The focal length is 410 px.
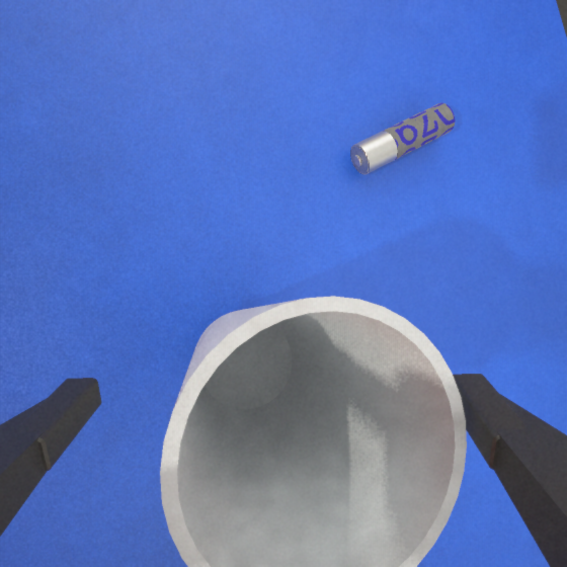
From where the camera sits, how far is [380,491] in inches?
4.13

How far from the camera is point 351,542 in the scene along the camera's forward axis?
97 millimetres

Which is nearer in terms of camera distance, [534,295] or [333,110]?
[333,110]

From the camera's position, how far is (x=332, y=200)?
18.9cm

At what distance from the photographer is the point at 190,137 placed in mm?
172

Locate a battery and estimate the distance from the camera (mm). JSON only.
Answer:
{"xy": [402, 138], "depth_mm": 182}

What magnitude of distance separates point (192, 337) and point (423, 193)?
0.130 meters

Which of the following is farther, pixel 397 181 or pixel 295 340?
pixel 397 181

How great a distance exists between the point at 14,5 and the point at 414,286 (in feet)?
0.666

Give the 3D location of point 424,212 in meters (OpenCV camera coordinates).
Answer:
(0.070, -0.035, 0.201)

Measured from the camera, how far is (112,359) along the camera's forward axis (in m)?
0.165

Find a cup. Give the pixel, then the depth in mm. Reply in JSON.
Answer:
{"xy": [313, 439], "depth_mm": 139}

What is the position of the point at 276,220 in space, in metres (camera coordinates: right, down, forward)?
(-0.003, -0.028, 0.182)

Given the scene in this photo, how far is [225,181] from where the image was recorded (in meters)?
0.176

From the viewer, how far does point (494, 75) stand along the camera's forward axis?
0.692ft

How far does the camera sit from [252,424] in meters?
0.161

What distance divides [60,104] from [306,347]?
135mm

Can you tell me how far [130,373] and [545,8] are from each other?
27.9cm
